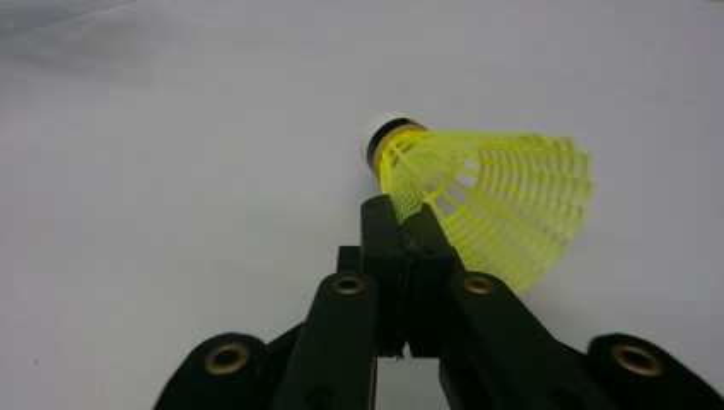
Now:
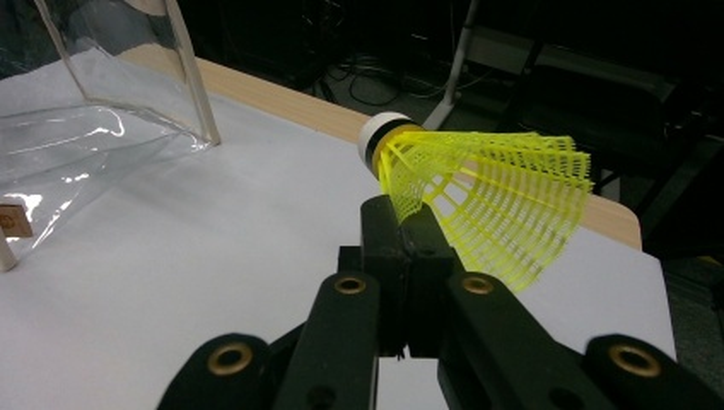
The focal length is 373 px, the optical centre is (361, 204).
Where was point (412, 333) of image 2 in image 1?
on the gripper
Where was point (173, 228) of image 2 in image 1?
[91, 90]
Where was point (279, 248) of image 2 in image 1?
[255, 90]
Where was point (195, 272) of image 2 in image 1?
[129, 137]
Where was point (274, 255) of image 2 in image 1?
[248, 99]
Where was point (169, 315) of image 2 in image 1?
[92, 197]
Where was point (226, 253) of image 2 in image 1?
[175, 108]
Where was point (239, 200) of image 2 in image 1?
[188, 45]
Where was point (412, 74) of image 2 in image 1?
out of view
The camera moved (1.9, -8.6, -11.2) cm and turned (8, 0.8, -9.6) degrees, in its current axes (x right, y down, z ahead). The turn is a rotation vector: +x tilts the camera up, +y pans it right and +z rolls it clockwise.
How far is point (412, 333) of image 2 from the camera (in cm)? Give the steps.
Match in image 1: it moves with the camera, so can't triangulate
Estimated depth ~ 8.2 cm
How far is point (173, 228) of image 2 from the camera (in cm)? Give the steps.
Match in image 1: (91, 90)
Lens distortion: small
Without the rotation = (91, 90) rotated by (-8, -0.8, 9.6) degrees = (112, 102)
Parallax in y = 102 - 228 = -126 px
Pixels from centre = 102 - 204 = -102 px
Depth = (focal length * move down - pixels from centre * move ahead) / parallax = (373 * (-8.6) - (-102) * (-11.2)) / (-126) = (-3207.8 - 1142.4) / (-126) = -4350.2 / (-126) = 34.5 cm
